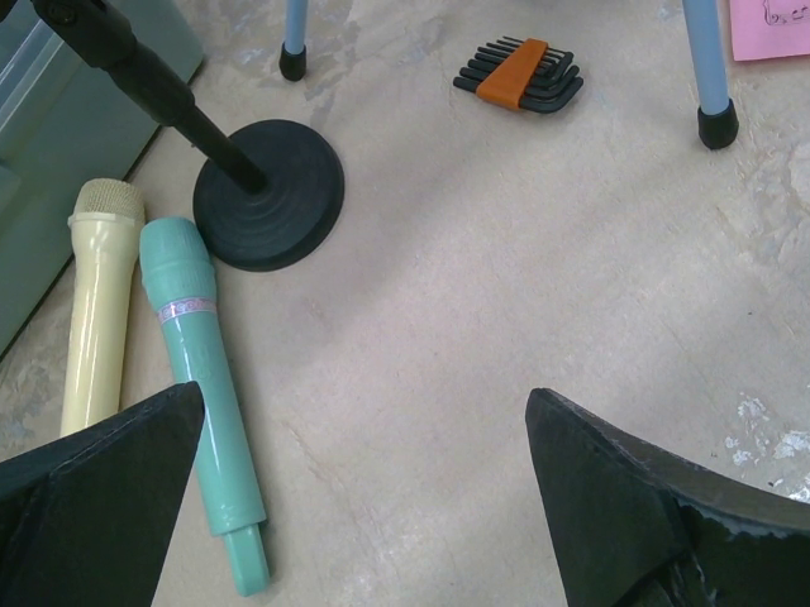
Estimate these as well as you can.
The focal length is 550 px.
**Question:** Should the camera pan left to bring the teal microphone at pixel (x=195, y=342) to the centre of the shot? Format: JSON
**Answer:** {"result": "yes"}

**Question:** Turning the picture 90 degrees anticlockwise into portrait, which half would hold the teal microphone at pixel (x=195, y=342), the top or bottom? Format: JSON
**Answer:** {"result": "bottom"}

